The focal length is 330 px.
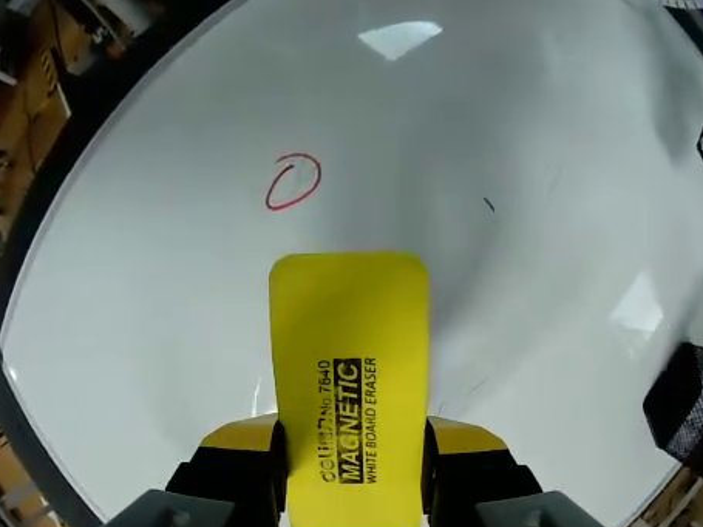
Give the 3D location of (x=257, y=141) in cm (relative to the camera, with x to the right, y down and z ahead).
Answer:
(-5.5, -7.1, 17.5)

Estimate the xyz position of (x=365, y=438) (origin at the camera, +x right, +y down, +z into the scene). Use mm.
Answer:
(4, 52, 87)

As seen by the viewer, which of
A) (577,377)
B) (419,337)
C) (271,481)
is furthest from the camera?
(577,377)

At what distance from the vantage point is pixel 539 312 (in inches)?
6.43

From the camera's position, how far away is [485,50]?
0.552ft

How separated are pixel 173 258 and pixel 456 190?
0.553 ft

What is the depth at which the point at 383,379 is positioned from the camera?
3.50 inches

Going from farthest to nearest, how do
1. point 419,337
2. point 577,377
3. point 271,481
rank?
point 577,377, point 419,337, point 271,481

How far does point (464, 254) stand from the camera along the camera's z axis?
0.17 metres

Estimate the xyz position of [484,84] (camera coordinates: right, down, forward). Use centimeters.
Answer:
(8.1, -11.2, 16.8)

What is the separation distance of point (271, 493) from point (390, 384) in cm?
4.5

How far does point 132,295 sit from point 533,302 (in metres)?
0.25

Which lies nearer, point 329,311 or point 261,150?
point 329,311

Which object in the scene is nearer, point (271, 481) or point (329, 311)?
point (271, 481)

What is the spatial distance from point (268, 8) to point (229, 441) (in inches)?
10.16

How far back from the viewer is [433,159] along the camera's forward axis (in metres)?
0.17

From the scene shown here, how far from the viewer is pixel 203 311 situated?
175 mm

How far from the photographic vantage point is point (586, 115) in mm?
163

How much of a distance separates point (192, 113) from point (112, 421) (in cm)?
23.3

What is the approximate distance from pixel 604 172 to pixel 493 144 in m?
0.09

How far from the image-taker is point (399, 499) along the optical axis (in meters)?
0.08

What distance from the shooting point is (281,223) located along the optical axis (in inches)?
6.82
